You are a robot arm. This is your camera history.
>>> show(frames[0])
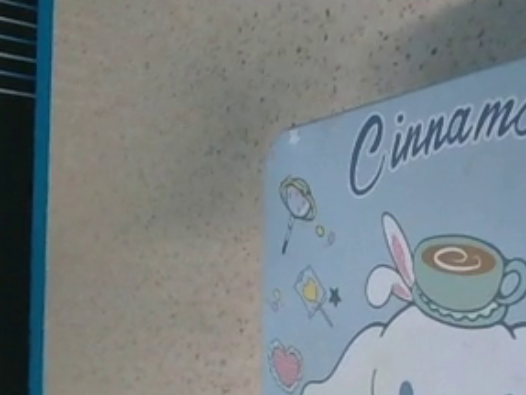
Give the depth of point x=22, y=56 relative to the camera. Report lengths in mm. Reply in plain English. The distance between the lens and point x=22, y=56 is 799 mm.
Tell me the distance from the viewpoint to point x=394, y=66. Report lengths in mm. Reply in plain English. In camera coordinates, point x=394, y=66 has a depth of 314 mm.
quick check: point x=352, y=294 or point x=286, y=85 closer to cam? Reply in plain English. For point x=352, y=294 versus point x=286, y=85, closer to the camera is point x=352, y=294.
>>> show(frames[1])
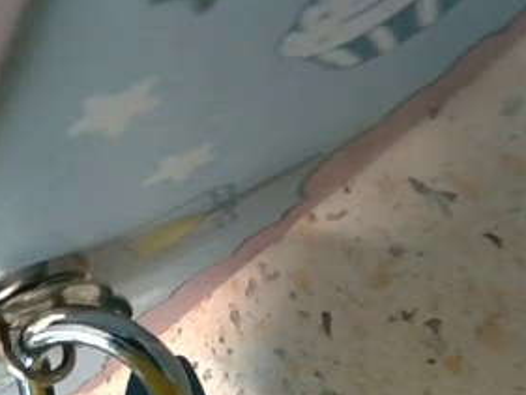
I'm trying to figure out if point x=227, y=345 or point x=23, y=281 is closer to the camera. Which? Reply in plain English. Between point x=227, y=345 and point x=23, y=281, the lens is nearest to point x=23, y=281.
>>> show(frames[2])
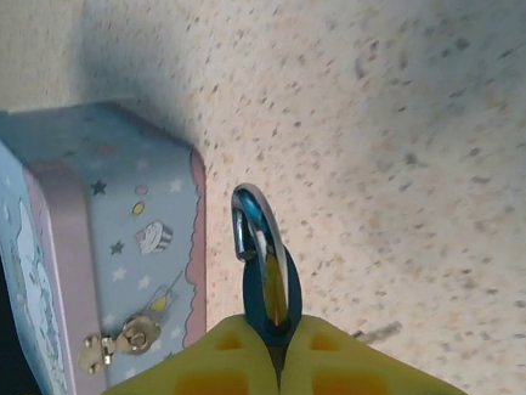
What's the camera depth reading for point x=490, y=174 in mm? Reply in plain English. The camera sees point x=490, y=174 at a depth of 119 mm.
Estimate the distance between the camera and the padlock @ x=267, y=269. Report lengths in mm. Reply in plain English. The camera depth at the padlock @ x=267, y=269 is 90 mm.
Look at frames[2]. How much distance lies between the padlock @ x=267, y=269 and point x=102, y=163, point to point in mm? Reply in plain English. Between the padlock @ x=267, y=269 and point x=102, y=163, the distance is 142 mm.
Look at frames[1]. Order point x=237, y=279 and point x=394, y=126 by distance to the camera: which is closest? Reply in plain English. Between point x=237, y=279 and point x=394, y=126, the one more in the foreground is point x=394, y=126.
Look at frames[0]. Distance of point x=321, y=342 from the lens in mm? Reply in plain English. Point x=321, y=342 is at a depth of 219 mm.
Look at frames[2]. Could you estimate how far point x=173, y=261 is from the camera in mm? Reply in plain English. In camera coordinates, point x=173, y=261 has a depth of 236 mm.
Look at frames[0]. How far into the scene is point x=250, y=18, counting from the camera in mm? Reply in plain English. The camera is separated from point x=250, y=18 by 421 mm.
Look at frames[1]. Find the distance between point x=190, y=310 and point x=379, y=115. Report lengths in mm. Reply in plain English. Straight-line distance, point x=190, y=310 to point x=379, y=115: 58 mm.
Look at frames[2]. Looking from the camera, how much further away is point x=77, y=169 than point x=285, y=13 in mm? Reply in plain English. The distance from the camera to point x=77, y=169 minus the distance to point x=285, y=13 comes out to 40 mm.
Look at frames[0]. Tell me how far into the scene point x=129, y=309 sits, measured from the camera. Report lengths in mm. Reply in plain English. Point x=129, y=309 appears at a camera distance of 534 mm.
